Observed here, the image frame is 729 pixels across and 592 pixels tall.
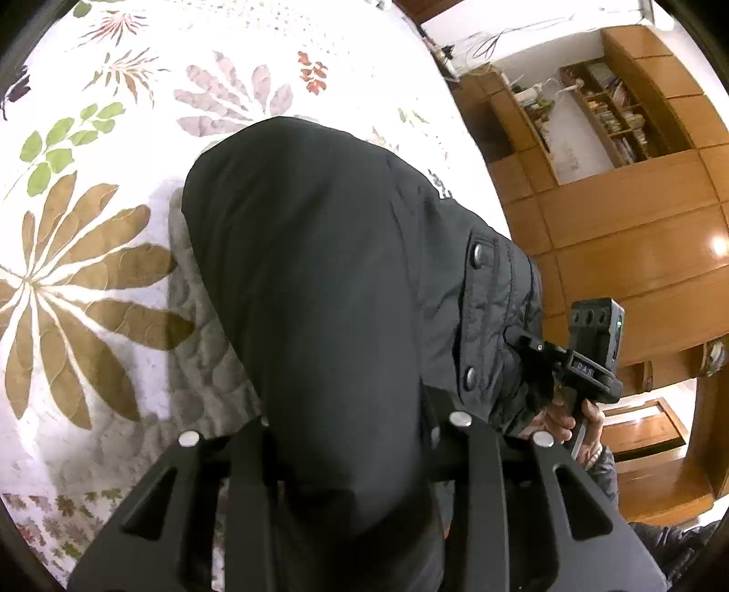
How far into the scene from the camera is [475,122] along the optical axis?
1622 millimetres

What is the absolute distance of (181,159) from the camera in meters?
0.145

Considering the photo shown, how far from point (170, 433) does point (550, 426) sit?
363 millimetres

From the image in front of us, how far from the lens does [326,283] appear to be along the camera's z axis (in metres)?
0.083

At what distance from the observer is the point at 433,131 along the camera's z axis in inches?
19.37

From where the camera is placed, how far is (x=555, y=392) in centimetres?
26.5

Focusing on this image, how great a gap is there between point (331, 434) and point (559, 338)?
1725mm

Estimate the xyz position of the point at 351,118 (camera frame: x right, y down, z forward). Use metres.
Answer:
(-0.020, -0.234, 0.306)

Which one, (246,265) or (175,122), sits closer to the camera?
(246,265)

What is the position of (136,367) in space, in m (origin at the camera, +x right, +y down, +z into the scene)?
(-0.116, 0.034, 0.103)

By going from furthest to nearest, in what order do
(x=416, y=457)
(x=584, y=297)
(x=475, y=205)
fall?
(x=584, y=297) → (x=475, y=205) → (x=416, y=457)

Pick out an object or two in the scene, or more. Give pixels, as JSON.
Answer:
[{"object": "black padded nylon pants", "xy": [328, 273]}, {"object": "floral quilted bedspread", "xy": [91, 273]}]

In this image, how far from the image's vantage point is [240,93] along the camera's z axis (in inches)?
7.70

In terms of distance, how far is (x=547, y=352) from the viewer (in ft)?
0.804

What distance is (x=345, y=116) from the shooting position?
299mm

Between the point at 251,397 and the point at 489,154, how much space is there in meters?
2.001

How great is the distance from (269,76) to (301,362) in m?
0.320
